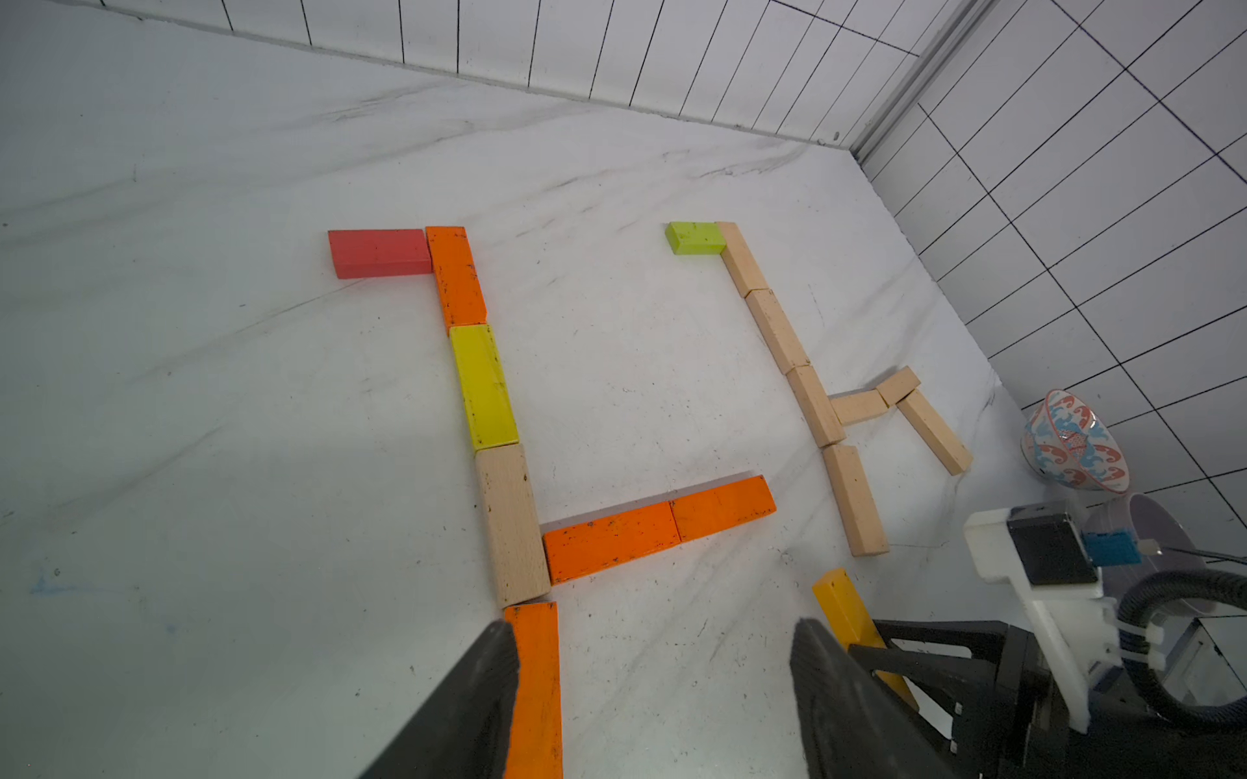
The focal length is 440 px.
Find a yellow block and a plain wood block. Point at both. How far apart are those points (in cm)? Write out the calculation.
Yellow block: at (482, 382), depth ≈ 29.4 cm
Plain wood block: at (513, 528), depth ≈ 26.2 cm
Offset in the image plane ≈ 8.8 cm
Depth offset = 29.4 - 26.2 = 3.2 cm
Distance = √(offset in the image plane² + depth offset²) = √(8.8² + 3.2²) = 9.4 cm
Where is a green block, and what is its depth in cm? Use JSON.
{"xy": [690, 236], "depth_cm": 45.2}
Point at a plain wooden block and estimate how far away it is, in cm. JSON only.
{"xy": [916, 407], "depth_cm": 47.4}
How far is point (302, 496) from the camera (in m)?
0.24
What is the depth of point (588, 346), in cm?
35.9
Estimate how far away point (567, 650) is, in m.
0.26
